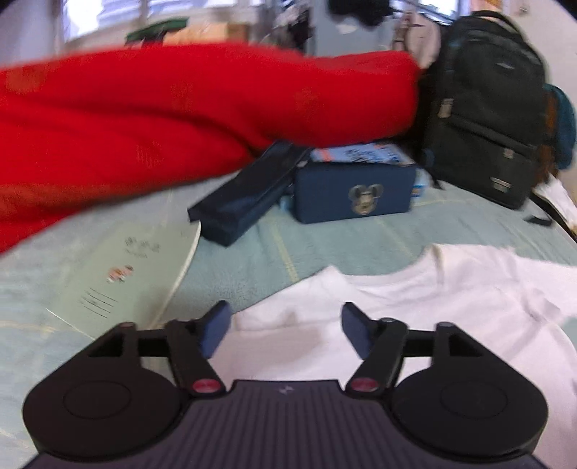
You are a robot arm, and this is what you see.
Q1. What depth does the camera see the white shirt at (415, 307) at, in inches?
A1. Approx. 9.6 in

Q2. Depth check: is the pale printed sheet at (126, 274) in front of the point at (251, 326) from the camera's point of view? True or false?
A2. False

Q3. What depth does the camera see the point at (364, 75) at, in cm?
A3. Approx. 44.8 cm

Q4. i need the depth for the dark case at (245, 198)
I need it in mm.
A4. Approx. 340 mm

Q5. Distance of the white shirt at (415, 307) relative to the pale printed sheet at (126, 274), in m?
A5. Approx. 0.322 m

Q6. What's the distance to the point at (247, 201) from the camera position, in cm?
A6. Approx. 33.7 cm

